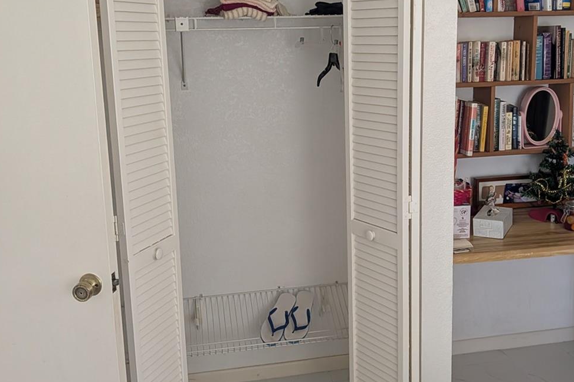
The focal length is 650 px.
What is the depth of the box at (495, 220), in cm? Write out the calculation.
Opposite edges: (472, 222), (512, 222)
Actual size ≈ 17.5 cm
Apparent size = 512 − 472 = 40 px
Depth = focal length × actual size ÷ apparent size = 650 × 17.5 ÷ 40 = 284.4 cm
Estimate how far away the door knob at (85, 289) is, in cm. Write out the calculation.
Opposite edges: (98, 276), (76, 300)
Actual size ≈ 8.9 cm
Apparent size = √((98 − 76)² + (300 − 276)²) = 33 px
Depth = focal length × actual size ÷ apparent size = 650 × 8.9 ÷ 33 = 175.3 cm
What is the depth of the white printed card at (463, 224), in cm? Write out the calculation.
Opposite edges: (462, 205), (462, 238)
Actual size ≈ 14.4 cm
Apparent size = 238 − 205 = 33 px
Depth = focal length × actual size ÷ apparent size = 650 × 14.4 ÷ 33 = 283.6 cm
